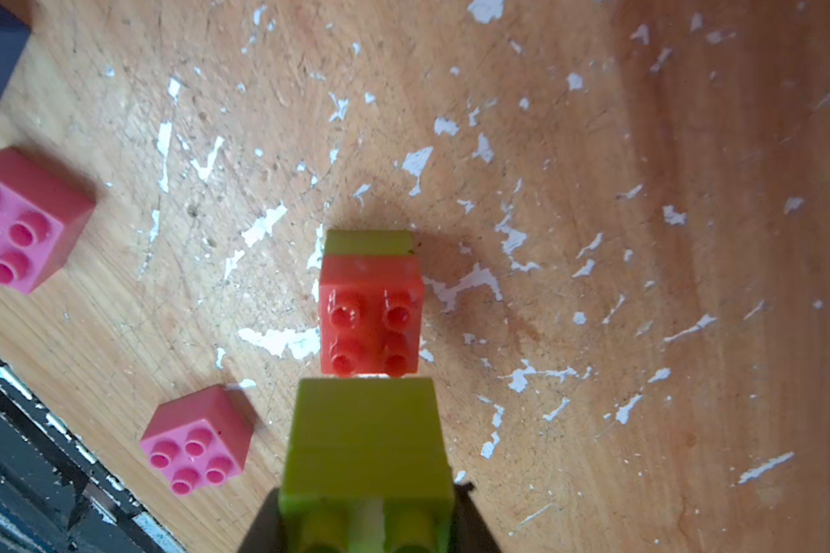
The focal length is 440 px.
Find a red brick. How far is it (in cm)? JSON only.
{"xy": [371, 315], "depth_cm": 13.4}
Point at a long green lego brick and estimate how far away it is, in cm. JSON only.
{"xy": [369, 441], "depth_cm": 8.8}
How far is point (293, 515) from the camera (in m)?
0.080
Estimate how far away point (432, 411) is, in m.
0.095
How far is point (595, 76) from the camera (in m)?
0.144
